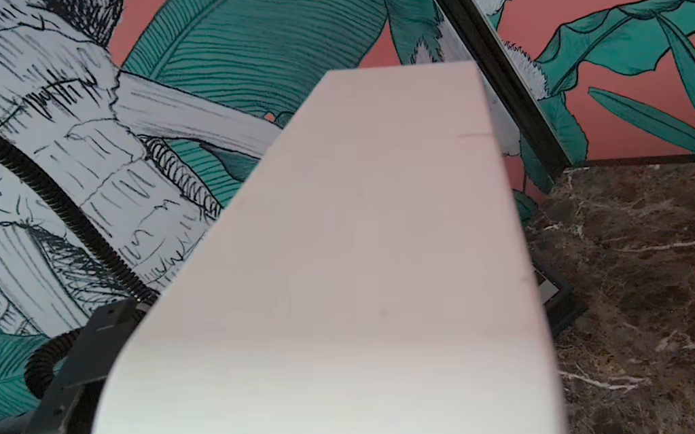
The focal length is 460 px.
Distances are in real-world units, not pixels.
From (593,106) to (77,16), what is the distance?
63.6 centimetres

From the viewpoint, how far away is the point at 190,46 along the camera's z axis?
56.1 centimetres

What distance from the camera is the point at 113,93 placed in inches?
21.05

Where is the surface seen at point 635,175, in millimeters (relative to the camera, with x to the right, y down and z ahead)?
(394, -51, 591)

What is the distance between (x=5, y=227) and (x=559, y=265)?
63.6 cm

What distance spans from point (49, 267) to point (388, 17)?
50.1 centimetres

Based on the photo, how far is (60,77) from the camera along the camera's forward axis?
1.698ft

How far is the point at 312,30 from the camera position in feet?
2.011

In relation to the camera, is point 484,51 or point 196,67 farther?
point 484,51

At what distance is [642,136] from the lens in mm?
598

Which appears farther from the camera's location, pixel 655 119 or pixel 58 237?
pixel 655 119

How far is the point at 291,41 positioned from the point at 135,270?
0.319 metres

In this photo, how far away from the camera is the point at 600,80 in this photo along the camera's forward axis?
1.943ft

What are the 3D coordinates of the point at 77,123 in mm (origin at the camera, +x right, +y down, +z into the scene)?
(-281, -88, 524)

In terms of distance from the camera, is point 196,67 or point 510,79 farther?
point 510,79

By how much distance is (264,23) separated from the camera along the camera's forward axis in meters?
0.590

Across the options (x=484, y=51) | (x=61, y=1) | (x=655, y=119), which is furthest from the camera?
(x=484, y=51)

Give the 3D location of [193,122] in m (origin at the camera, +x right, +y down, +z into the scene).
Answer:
(-0.176, -0.099, 0.564)

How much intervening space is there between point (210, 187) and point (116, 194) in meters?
0.098

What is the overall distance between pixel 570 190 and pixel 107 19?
2.051 ft

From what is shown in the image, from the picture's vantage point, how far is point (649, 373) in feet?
1.313

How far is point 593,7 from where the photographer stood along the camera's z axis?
536 millimetres

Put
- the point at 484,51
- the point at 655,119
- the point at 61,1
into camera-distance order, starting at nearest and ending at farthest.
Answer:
the point at 61,1
the point at 655,119
the point at 484,51
